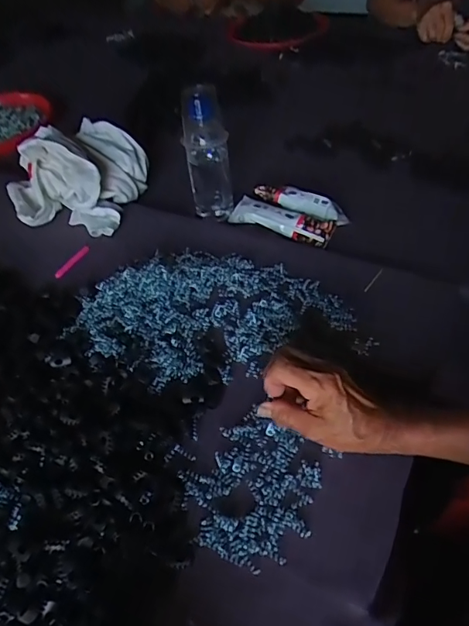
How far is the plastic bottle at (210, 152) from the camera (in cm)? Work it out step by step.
Opposite edges: (201, 84), (213, 218)
Actual span ≈ 18.7 cm
Span in pixels = √((213 - 201)² + (218 - 84)²) = 135 px
Focal length ≈ 490 px
Depth = focal length · actual span / span in pixels = 490 · 18.7 / 135 = 67.9 cm
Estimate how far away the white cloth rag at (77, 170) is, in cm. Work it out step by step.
Opposite edges: (6, 186), (146, 186)
Actual span ≈ 21.1 cm
Span in pixels = 146 - 6 = 140 px
Depth = focal length · actual span / span in pixels = 490 · 21.1 / 140 = 73.8 cm
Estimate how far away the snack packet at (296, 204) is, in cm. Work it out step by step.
Opposite edges: (254, 189), (349, 221)
Actual span ≈ 14.5 cm
Span in pixels = √((349 - 254)² + (221 - 189)²) = 100 px
Depth = focal length · actual span / span in pixels = 490 · 14.5 / 100 = 71.0 cm
